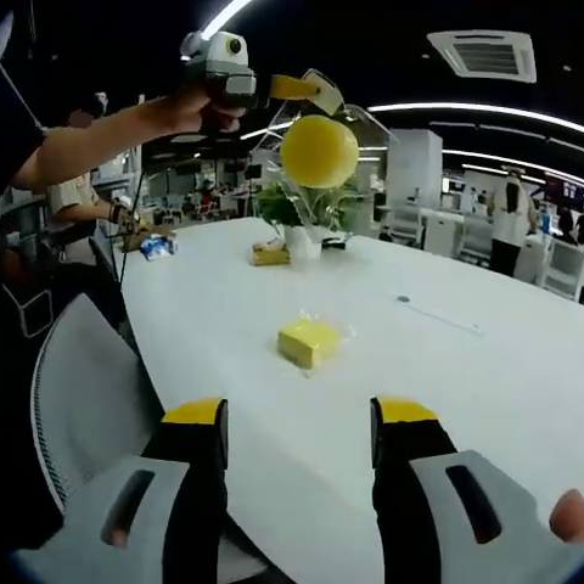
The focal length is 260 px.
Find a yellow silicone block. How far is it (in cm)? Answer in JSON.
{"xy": [308, 343], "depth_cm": 41.0}
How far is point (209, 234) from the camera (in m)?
1.488
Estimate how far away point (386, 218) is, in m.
3.604
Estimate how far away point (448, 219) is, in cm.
269.5
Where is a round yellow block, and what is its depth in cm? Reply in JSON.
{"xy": [318, 151], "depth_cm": 21.5}
